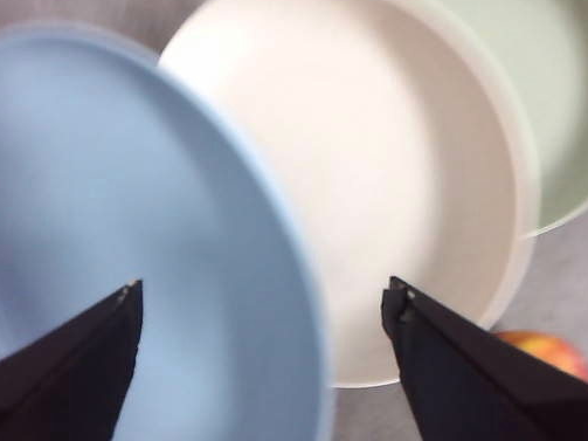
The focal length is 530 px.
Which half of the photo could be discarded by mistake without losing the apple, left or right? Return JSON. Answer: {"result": "left"}
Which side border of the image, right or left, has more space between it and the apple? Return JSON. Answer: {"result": "left"}
